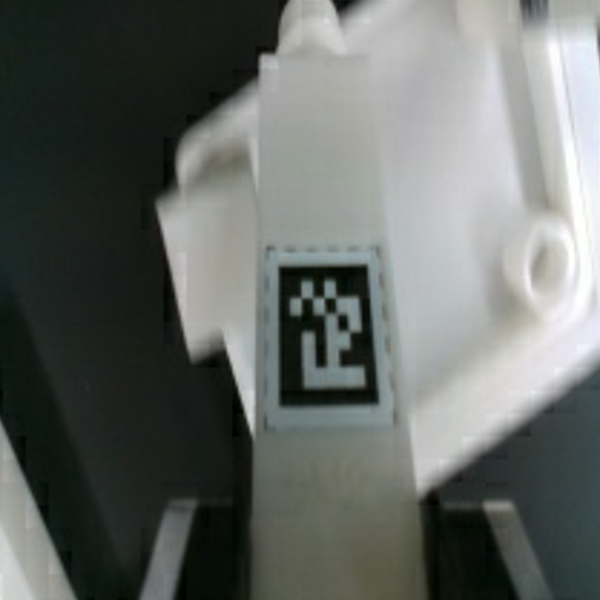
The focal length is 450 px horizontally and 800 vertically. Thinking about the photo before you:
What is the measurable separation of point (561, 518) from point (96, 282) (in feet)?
1.111

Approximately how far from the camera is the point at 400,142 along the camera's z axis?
0.282 meters

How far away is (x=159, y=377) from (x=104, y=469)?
5.0 cm

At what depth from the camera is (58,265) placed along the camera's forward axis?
275 millimetres

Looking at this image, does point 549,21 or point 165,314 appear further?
point 165,314

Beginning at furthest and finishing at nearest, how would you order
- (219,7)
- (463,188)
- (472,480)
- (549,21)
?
(472,480) → (463,188) → (219,7) → (549,21)

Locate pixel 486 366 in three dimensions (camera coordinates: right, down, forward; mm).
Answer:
(116, 23, 282)

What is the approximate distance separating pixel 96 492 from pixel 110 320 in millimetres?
67

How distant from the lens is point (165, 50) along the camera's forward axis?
0.867 feet

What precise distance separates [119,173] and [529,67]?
0.830ft

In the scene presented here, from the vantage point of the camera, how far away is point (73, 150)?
0.875 ft

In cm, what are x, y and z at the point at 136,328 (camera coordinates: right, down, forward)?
(-10.3, 1.0, 28.6)

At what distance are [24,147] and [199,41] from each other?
0.348 ft

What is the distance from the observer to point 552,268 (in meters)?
0.283

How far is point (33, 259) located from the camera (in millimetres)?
273

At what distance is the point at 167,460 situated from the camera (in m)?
0.300

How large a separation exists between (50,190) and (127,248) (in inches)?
1.82

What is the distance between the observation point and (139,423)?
11.60 inches

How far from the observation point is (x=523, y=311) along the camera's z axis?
295mm

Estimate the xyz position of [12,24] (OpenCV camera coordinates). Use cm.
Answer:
(-16.0, -8.6, 25.4)

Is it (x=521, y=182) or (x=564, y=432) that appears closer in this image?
(x=521, y=182)

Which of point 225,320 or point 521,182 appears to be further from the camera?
point 521,182

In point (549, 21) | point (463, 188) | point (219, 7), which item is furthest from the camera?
point (463, 188)
